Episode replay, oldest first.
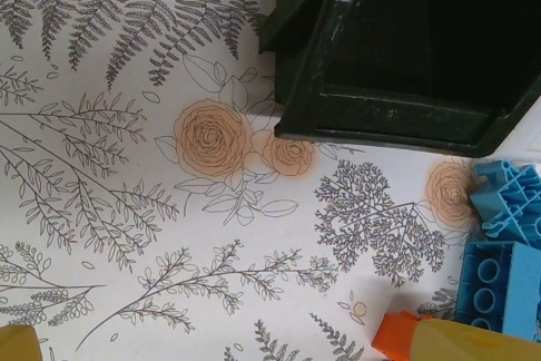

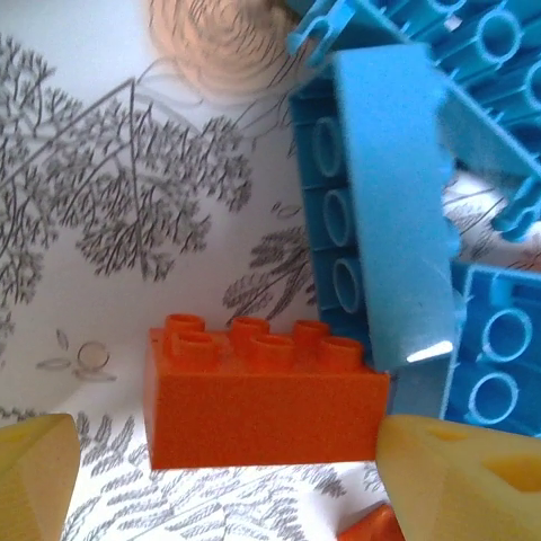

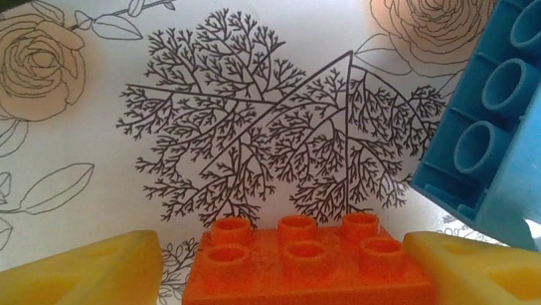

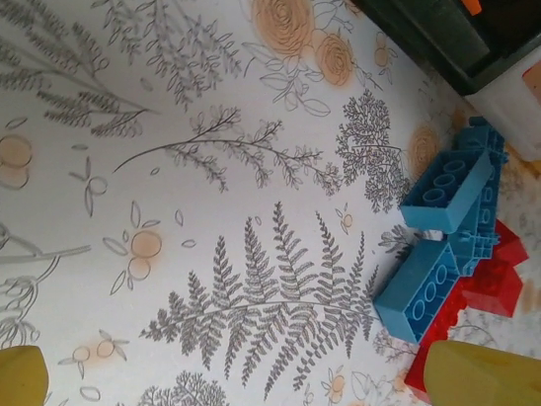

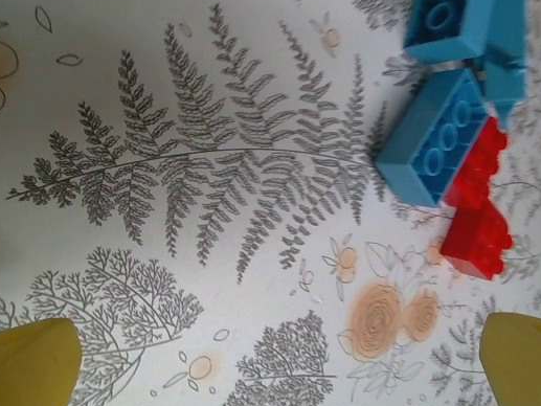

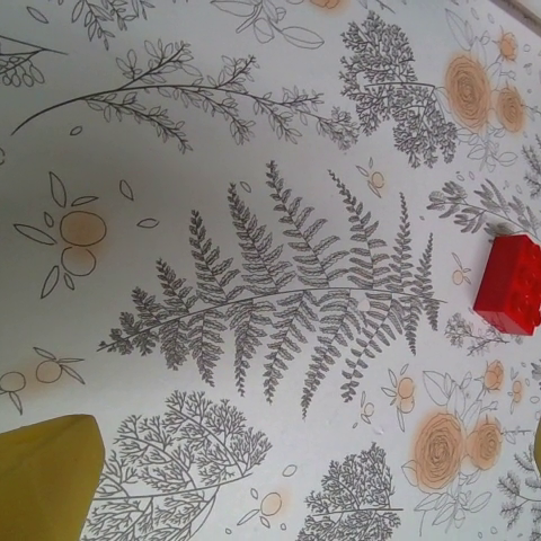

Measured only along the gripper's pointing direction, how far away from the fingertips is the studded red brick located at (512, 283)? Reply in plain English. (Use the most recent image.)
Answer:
Projected onto the approach axis, the distance from the fingertips to the studded red brick located at (512, 283) comes to 13.7 cm.
